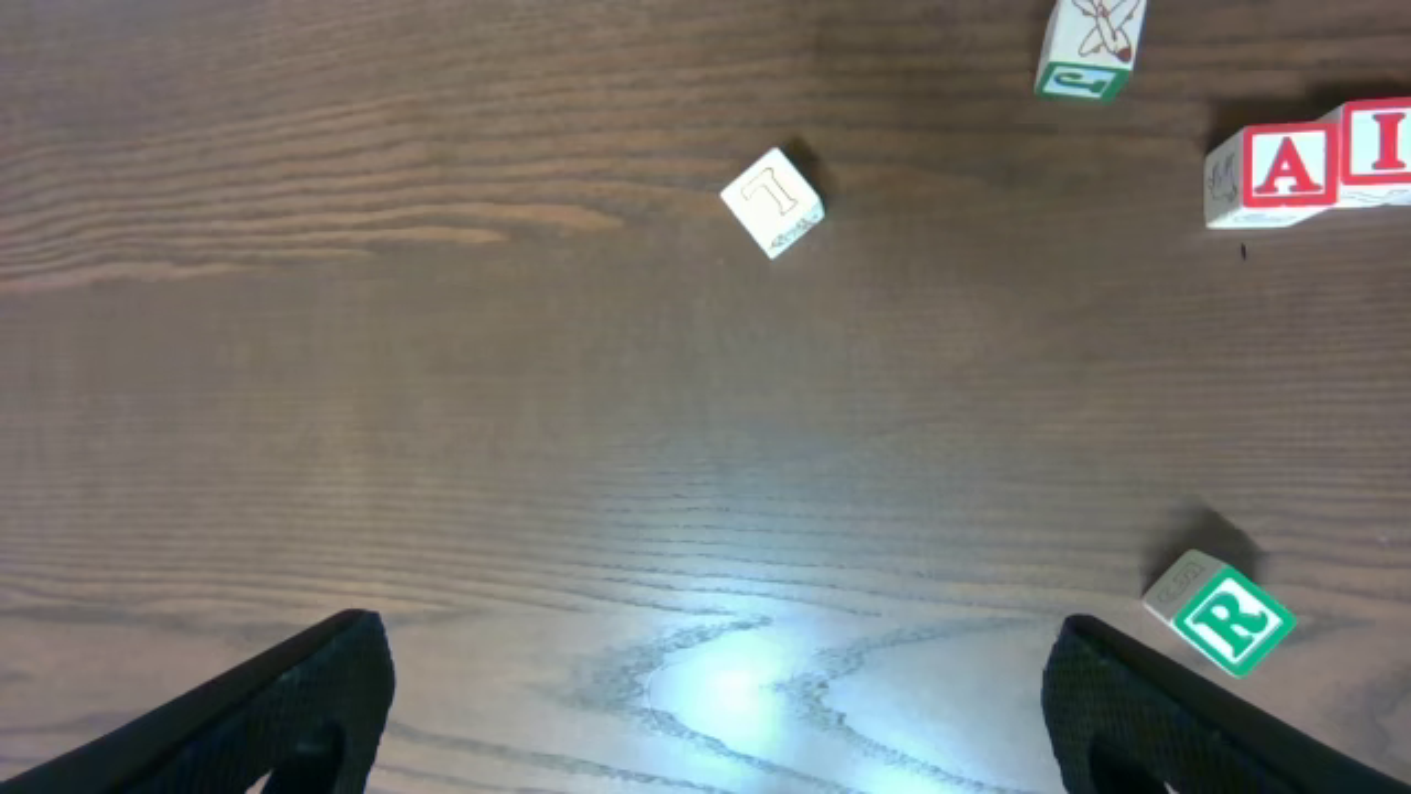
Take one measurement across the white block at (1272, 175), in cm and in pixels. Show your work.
Real size: about 3.7 cm
Edge pixels: (1272, 126), (1272, 228)
Size in the image = 228 - 126 = 102 px
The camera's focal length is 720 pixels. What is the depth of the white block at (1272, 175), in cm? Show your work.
Distance = focal length * real size / size in the image = 720 * 3.7 / 102 = 26.1 cm
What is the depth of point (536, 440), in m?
0.342
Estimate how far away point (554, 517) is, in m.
0.340
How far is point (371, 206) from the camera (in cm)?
36.2
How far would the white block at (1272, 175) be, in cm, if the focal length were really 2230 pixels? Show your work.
Distance = focal length * real size / size in the image = 2230 * 3.7 / 102 = 80.9 cm
